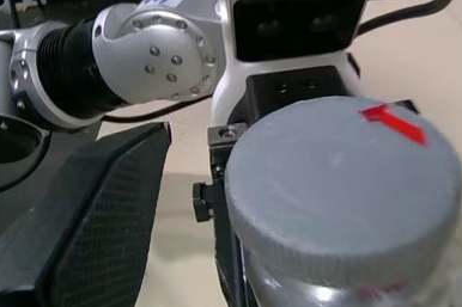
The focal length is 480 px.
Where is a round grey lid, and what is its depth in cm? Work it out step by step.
Position in the image: (341, 202)
Edges: (226, 191), (461, 191)
Size in pixels = 461 - 226 = 235 px
Actual size: about 4.1 cm
Distance from the camera = focal length * actual size / size in pixels = 480 * 4.1 / 235 = 8.4 cm
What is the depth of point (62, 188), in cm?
6.9
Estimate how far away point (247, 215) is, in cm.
8.0
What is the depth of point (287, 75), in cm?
17.9
